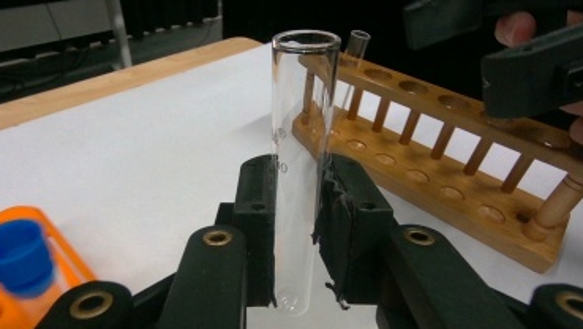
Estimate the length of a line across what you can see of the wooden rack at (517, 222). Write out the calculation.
True size ≈ 19.0 cm
Opposite edges: (352, 94), (569, 212)
Apparent size = √((569 − 352)² + (212 − 94)²) = 247 px
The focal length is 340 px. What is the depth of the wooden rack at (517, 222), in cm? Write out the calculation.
Distance from the camera = focal length × true size ÷ apparent size = 340 × 19.0 ÷ 247 = 26.2 cm
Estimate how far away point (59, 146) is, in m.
0.32
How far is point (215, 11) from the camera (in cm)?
248.0
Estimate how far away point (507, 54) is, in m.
0.11
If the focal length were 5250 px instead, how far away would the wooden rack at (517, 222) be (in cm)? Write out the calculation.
Distance from the camera = focal length × true size ÷ apparent size = 5250 × 19.0 ÷ 247 = 403.8 cm
